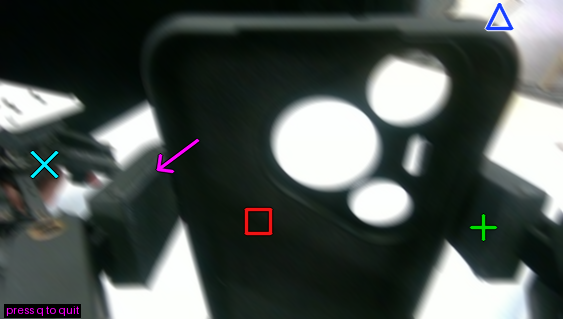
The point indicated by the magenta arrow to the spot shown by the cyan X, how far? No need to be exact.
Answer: 0.27 meters.
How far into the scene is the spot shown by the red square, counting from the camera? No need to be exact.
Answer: 0.09 meters.
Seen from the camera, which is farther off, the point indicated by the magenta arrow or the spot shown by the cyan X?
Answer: The spot shown by the cyan X.
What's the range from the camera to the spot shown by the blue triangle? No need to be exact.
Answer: 1.71 meters.
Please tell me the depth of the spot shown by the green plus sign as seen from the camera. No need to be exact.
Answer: 0.07 meters.
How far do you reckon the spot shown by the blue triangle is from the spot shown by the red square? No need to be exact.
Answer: 2.27 meters.
